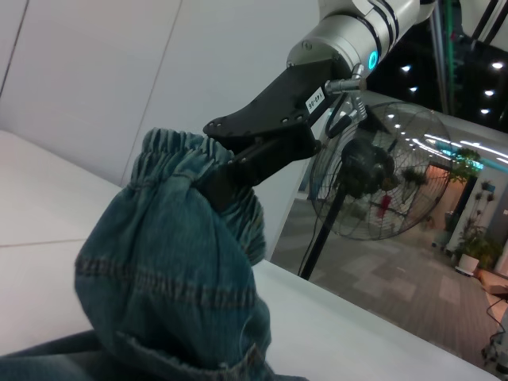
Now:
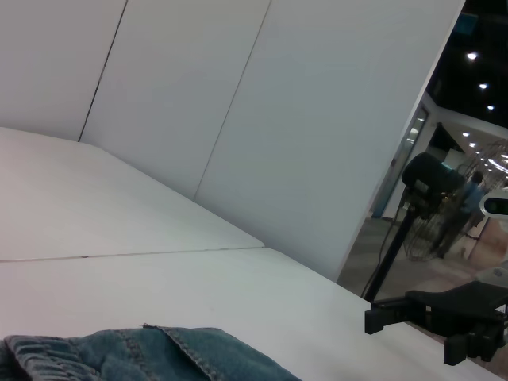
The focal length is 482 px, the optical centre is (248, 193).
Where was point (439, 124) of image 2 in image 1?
[366, 106]
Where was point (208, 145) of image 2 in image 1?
[132, 129]
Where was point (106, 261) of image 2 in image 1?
[16, 253]
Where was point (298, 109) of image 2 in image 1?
[223, 88]
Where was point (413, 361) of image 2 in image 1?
[344, 332]
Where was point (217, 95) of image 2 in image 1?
[138, 76]
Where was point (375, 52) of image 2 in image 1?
[298, 29]
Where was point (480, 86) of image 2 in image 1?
[403, 68]
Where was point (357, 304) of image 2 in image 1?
[290, 281]
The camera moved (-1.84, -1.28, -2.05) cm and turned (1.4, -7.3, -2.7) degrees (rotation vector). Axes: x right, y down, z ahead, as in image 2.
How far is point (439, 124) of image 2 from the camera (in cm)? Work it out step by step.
Match in image 1: (366, 106)
Lens distortion: small
Without the rotation = (366, 106) rotated by (-1.4, 7.3, 2.7) degrees = (437, 122)
Disparity in x = 437 − 439 = -2 px, too small to triangulate
Depth by eye ≈ 487.2 cm
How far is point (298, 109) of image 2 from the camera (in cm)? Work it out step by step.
Match in image 1: (223, 88)
Lens distortion: small
Without the rotation = (223, 88) rotated by (-1.4, 7.3, 2.7) degrees = (289, 100)
Disparity in x = 289 − 298 = -9 px, too small to triangulate
Depth by eye ≈ 101.4 cm
